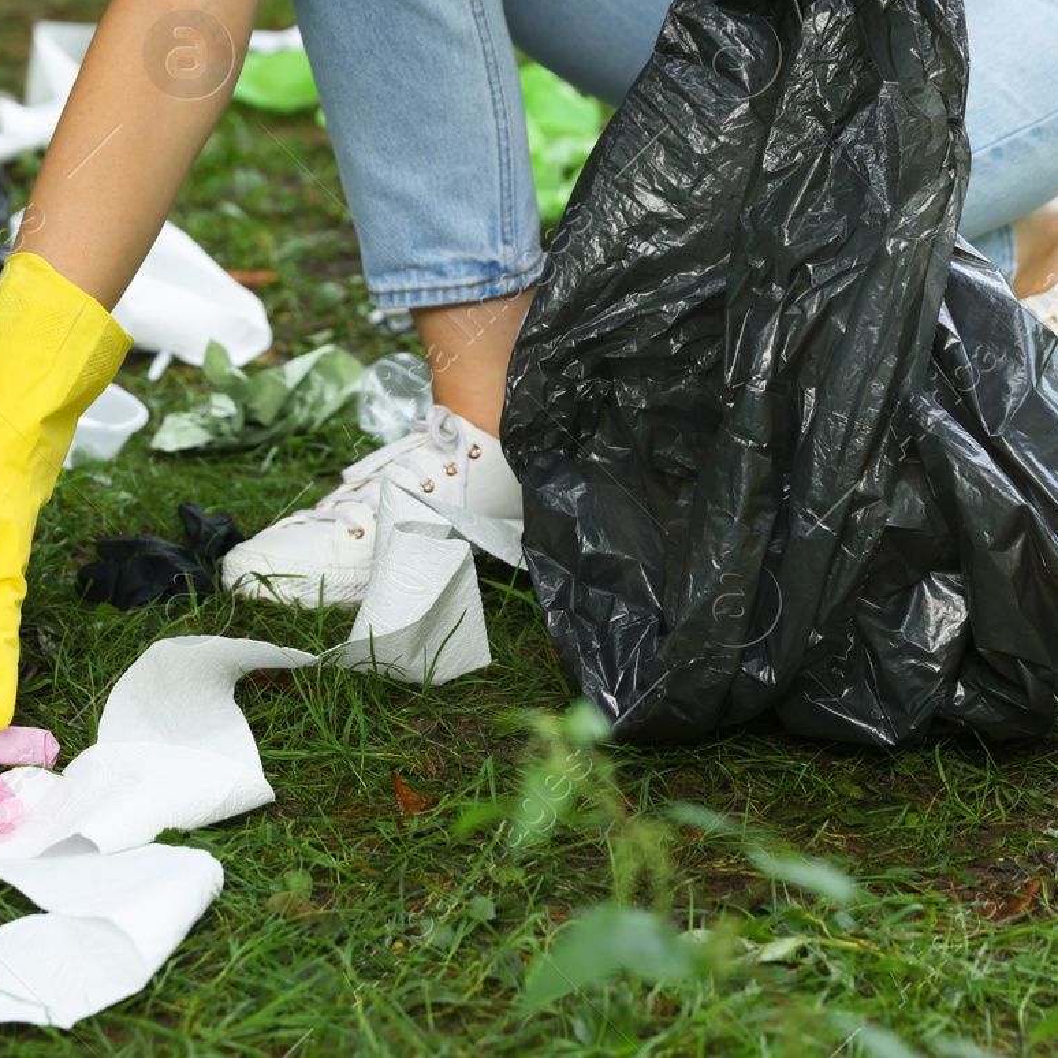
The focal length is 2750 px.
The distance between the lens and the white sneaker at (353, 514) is 158.0 centimeters.
